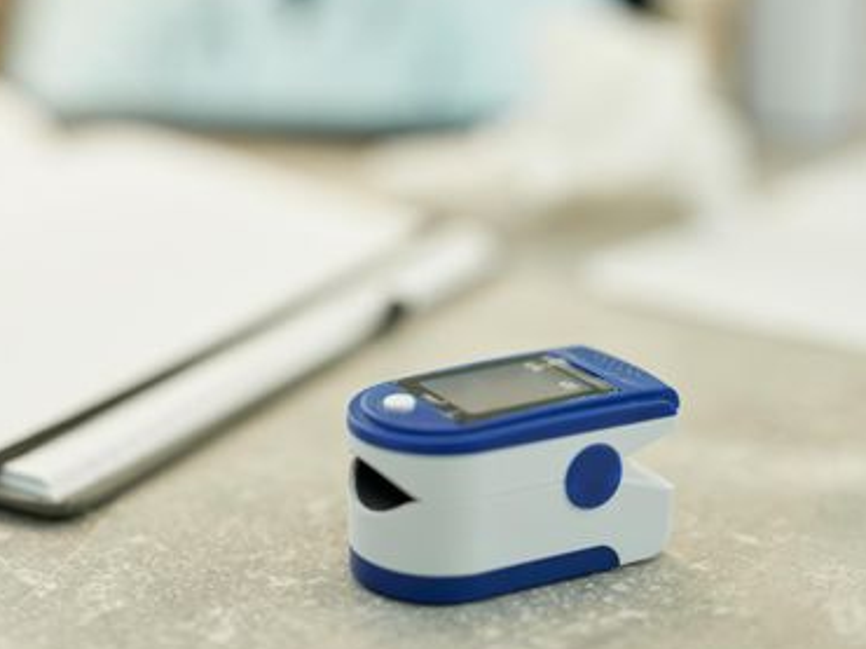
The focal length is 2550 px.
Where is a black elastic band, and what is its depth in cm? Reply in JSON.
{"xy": [47, 434], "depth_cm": 46.3}
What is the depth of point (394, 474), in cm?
40.7
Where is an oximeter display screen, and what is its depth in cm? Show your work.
Location: (506, 385)
Opposite edges: (406, 385), (612, 387)
Apparent size = sqrt((612 - 406)**2 + (387 - 385)**2) = 206 px
True size ~ 3.4 cm
Depth = focal length * true size / apparent size = 2550 * 3.4 / 206 = 42.1 cm
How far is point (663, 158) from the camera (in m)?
0.66
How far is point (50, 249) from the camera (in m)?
0.56
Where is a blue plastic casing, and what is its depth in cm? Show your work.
Location: (520, 422)
Opposite edges: (352, 432), (675, 392)
Apparent size = sqrt((675 - 352)**2 + (432 - 392)**2) = 325 px
True size ~ 5.2 cm
Depth = focal length * true size / apparent size = 2550 * 5.2 / 325 = 40.8 cm
